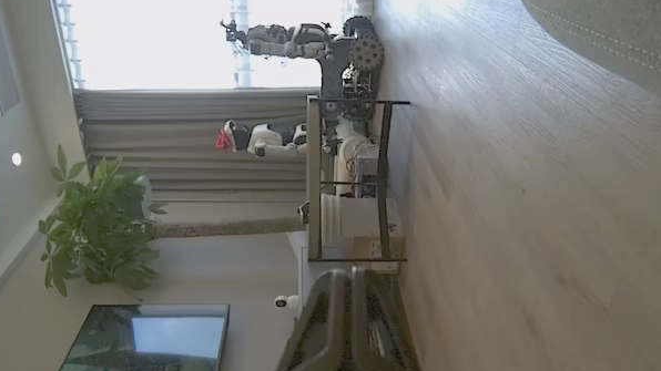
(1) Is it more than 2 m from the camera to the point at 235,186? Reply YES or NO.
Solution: YES
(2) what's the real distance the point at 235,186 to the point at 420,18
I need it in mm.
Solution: 2185 mm
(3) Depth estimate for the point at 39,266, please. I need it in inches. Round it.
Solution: 135 in
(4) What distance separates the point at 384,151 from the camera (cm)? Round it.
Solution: 252 cm
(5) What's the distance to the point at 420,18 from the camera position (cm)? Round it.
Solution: 219 cm
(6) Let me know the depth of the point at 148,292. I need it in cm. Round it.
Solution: 313 cm
